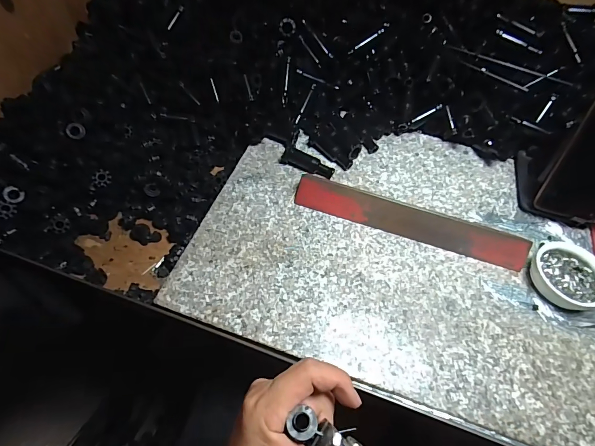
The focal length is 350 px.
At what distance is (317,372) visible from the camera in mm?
214

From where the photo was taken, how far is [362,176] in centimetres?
44.9

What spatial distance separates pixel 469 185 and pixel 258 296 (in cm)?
30.9

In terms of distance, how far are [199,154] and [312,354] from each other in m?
0.290

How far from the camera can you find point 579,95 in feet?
1.505

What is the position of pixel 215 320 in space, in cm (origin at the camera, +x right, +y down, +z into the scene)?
(-7.7, 9.1, 32.8)

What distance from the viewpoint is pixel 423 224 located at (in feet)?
1.296

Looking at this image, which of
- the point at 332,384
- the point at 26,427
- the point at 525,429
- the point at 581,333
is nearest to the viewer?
the point at 332,384

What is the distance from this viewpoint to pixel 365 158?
18.45 inches

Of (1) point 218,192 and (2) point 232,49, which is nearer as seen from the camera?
(1) point 218,192

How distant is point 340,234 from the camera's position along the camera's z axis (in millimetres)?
395

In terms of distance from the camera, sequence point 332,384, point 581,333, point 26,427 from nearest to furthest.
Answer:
point 332,384 < point 581,333 < point 26,427

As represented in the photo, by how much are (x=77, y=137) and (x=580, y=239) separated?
603 millimetres

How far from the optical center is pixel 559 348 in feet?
1.121

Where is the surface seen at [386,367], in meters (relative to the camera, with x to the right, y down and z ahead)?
(0.080, 0.131, 0.317)

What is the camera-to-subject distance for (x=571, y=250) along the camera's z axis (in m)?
0.386

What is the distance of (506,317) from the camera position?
355 mm

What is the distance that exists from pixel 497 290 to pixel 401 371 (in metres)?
0.145

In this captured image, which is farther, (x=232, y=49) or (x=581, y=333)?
(x=232, y=49)

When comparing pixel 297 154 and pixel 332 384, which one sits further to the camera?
pixel 297 154

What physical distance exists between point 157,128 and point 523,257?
1.519ft

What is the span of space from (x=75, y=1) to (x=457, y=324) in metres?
0.584

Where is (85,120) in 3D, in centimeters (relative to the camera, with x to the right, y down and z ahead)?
(-24.6, -12.0, 40.9)
